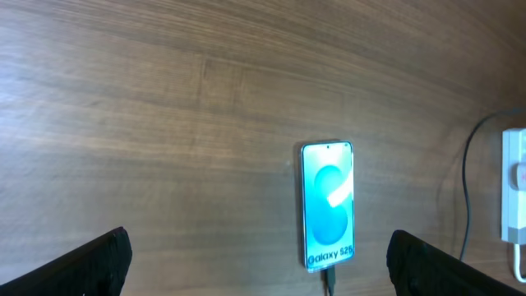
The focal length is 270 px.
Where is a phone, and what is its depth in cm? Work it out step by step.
Pixel: (327, 156)
Edge pixels: (326, 142), (328, 266)
Size in the image = √((328 − 326)² + (266 − 142)²) = 124 px
Actual size ≈ 14.6 cm
Depth = focal length × actual size ÷ size in the image = 270 × 14.6 ÷ 124 = 31.8 cm
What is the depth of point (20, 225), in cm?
20.2
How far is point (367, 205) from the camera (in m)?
0.345
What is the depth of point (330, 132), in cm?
31.7
